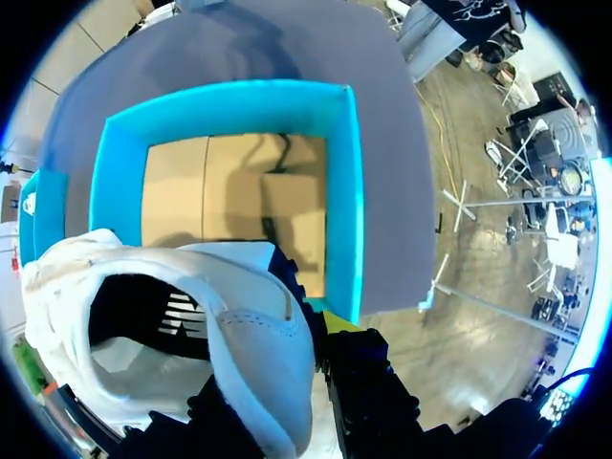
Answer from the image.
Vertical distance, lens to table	33 cm
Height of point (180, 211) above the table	0 cm
